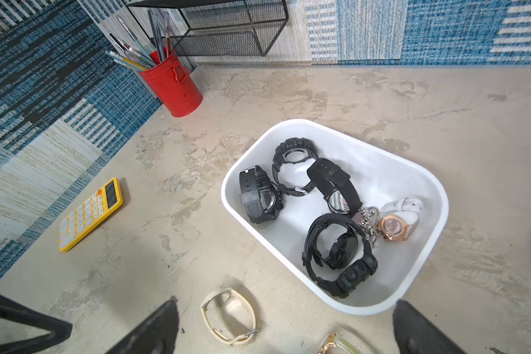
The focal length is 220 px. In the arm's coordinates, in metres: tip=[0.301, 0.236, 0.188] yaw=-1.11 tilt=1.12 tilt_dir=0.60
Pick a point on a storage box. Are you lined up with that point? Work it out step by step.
Storage box: at (399, 169)
Going straight down, the gripper lands at: (329, 344)
Gap right in the picture ≈ 0.102 m
Gap up in the picture ≈ 0.157 m
Picture right, in the arm's axes = (cos(yaw), sin(yaw)) = (cos(-1.11), sin(-1.11)) = (0.445, -0.896)
Picture up, in the arm's axes = (-sin(yaw), cos(yaw)) = (0.896, 0.445)
Move = gap right * picture right + gap up * picture up = 0.102 * (0.445, -0.896) + 0.157 * (0.896, 0.445) = (0.186, -0.022) m
New position = tip + move = (0.301, 0.236) + (0.186, -0.022) = (0.487, 0.214) m
Length of the move = sqrt(0.186^2 + (-0.022)^2) = 0.187 m
Lined up (within 0.02 m)? 0.187 >= 0.02, so no
